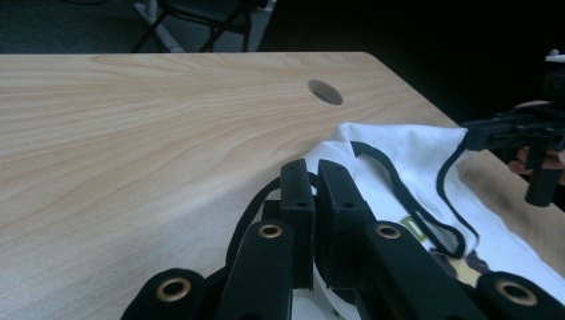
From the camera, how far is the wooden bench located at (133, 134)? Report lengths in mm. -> 196mm
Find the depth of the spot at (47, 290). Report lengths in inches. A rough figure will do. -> 5in
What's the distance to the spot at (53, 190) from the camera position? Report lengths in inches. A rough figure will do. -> 6in
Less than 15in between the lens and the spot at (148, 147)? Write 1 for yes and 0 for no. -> 1
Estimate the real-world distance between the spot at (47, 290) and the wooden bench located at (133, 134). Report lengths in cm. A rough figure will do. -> 10cm
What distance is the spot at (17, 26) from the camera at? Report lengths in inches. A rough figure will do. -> 47in
